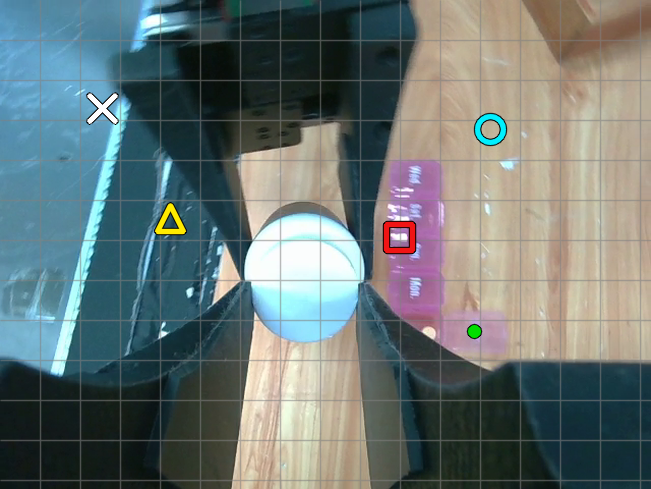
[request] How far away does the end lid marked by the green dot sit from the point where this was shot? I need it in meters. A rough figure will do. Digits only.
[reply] 0.27
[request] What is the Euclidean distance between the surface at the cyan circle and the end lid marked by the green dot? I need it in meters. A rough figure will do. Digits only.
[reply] 0.17
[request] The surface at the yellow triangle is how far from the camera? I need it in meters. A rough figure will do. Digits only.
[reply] 0.34
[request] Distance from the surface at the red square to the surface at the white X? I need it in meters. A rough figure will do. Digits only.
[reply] 0.30
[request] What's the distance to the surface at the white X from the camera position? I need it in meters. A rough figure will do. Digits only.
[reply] 0.37
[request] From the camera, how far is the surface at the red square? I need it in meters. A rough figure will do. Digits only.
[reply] 0.30
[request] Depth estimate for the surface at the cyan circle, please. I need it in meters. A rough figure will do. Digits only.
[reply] 0.33
